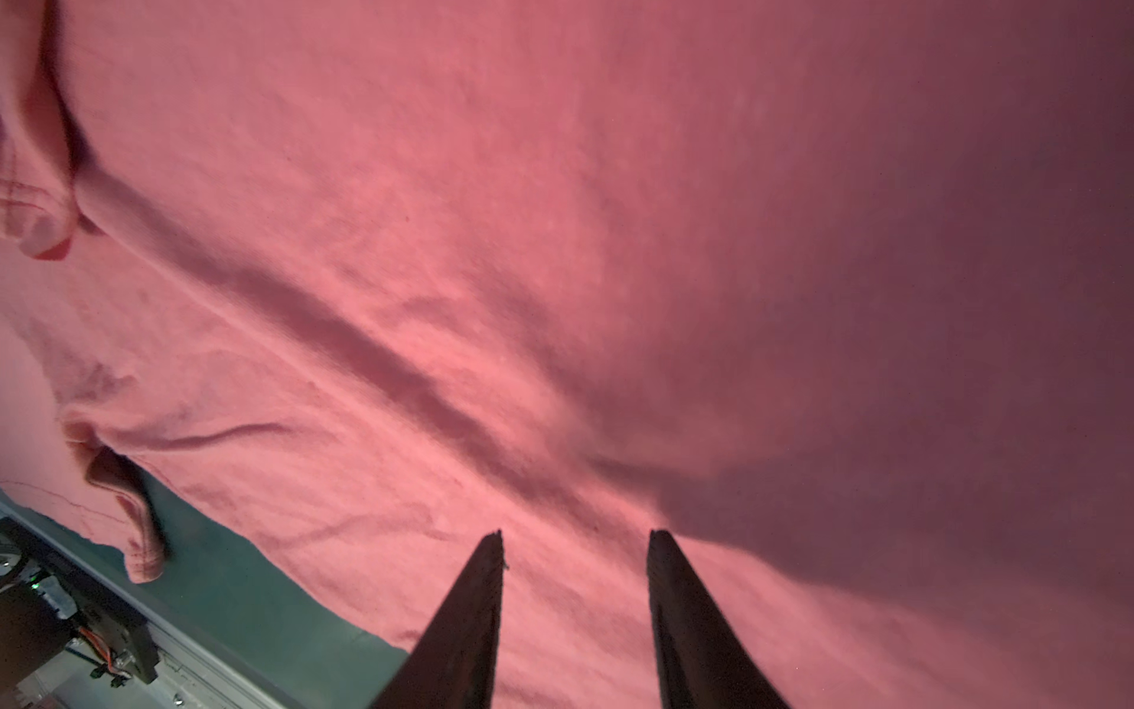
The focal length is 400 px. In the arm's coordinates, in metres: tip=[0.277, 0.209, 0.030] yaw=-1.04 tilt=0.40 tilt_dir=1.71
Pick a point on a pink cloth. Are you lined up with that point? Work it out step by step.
Pink cloth: pixel (576, 274)
Spot straight below the gripper: (588, 508)
Error right in the image ≈ -0.004 m
Error up in the image ≈ 0.061 m
Image right, in the arm's axes = (cos(yaw), sin(yaw)) = (cos(-1.04), sin(-1.04)) = (0.506, -0.862)
Image up, in the arm's axes = (-sin(yaw), cos(yaw)) = (0.862, 0.506)
Move = error right × image right + error up × image up = -0.004 × (0.506, -0.862) + 0.061 × (0.862, 0.506) = (0.051, 0.034) m
Target = tip + move = (0.277, 0.209) + (0.051, 0.034) = (0.328, 0.243) m
Distance to move = √(0.051² + 0.034²) = 0.061 m
Lined up (within 0.02 m)? 0.061 ≥ 0.02, so no
